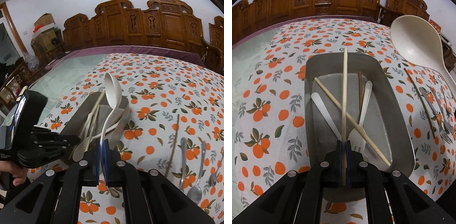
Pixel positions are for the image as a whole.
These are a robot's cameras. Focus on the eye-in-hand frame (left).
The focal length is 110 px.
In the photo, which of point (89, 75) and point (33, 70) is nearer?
point (89, 75)

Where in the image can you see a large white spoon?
(112, 93)

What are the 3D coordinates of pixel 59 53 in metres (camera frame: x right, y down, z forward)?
(-0.906, -1.059, 1.522)

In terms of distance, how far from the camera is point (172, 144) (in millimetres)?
214

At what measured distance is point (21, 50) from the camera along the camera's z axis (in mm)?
1214

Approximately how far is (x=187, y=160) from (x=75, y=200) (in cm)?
24.6

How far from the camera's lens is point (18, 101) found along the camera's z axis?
0.424 metres

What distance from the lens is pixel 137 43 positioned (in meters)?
1.041

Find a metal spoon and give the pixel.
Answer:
[197, 182]

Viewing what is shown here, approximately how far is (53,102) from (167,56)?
946mm

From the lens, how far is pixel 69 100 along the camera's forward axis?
1.308ft

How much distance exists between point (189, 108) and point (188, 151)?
13.7 centimetres

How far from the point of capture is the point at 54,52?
143.9 centimetres

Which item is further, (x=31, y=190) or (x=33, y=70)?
(x=33, y=70)

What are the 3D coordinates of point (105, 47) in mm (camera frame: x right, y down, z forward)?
(-71, -837, 1188)

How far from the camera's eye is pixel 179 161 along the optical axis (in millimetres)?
184

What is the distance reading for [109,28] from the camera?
1.071m

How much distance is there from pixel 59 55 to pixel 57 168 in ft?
6.178

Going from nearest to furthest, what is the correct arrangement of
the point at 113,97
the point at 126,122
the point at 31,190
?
the point at 31,190
the point at 113,97
the point at 126,122
